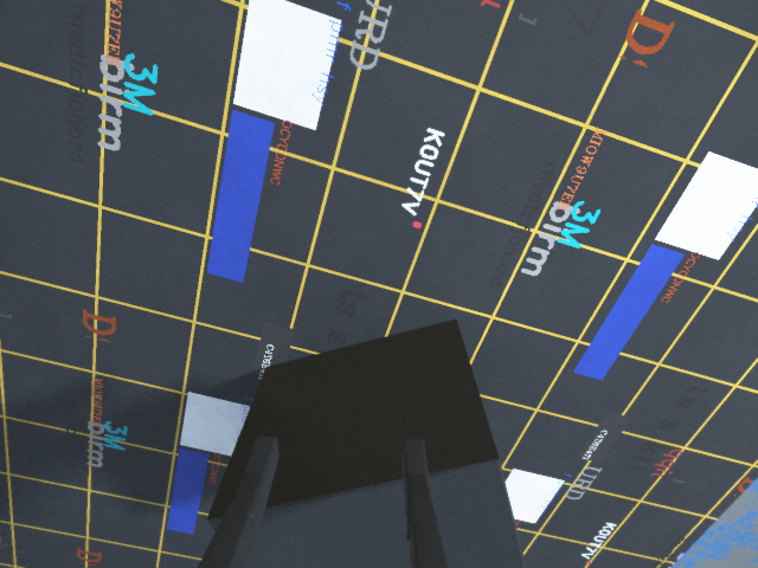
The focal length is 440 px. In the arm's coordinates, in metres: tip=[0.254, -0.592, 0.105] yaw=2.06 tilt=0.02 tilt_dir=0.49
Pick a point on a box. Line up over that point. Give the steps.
Box: at (359, 457)
Where the gripper would land: (355, 311)
Gap right in the image ≈ 0.006 m
Gap up in the image ≈ -0.017 m
Image right, in the arm's axes = (cos(yaw), sin(yaw)) = (cos(2.06), sin(2.06)) = (-0.470, 0.883)
Image up, in the arm's axes = (-sin(yaw), cos(yaw)) = (-0.883, -0.470)
Move = gap right * image right + gap up * image up = 0.006 * (-0.470, 0.883) + (-0.017) * (-0.883, -0.470) = (0.012, 0.013) m
Goal = tip + move = (0.254, -0.592) + (0.012, 0.013) = (0.266, -0.579) m
Distance to move = sqrt(0.012^2 + 0.013^2) = 0.018 m
Lined up to begin with (within 0.02 m)? 0.018 < 0.02, so yes
